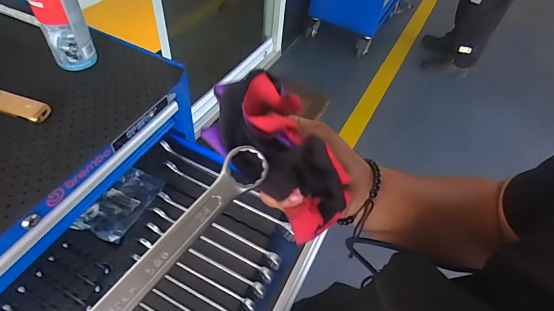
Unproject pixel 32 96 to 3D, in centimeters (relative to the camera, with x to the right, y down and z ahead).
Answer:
(-37.3, -9.0, 54.1)

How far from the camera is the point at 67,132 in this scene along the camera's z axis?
521 mm

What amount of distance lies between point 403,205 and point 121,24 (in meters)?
1.12

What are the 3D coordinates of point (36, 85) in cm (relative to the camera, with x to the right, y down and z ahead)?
(-38.0, -11.1, 56.0)

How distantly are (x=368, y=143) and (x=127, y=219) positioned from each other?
1.96 m

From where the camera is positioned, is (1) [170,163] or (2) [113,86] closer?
(2) [113,86]

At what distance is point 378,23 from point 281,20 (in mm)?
804

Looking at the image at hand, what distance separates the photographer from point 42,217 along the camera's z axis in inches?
18.46

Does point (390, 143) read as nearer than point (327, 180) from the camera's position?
No

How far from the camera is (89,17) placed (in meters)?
1.09

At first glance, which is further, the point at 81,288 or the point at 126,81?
the point at 126,81

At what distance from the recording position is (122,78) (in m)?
0.60

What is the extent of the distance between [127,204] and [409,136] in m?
2.21

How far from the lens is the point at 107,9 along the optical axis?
109.2cm

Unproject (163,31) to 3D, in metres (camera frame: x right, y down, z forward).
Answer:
(-0.400, -0.436, 1.242)

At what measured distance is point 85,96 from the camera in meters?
0.57

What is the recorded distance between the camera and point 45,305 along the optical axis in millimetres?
518

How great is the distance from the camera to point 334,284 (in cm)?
63.0

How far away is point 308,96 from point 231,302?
1.69m

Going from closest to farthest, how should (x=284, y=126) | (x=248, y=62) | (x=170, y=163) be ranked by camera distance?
(x=284, y=126)
(x=170, y=163)
(x=248, y=62)

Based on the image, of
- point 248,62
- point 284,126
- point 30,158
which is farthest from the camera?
point 248,62

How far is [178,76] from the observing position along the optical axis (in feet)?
2.05

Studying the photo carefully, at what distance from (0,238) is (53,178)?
0.09m
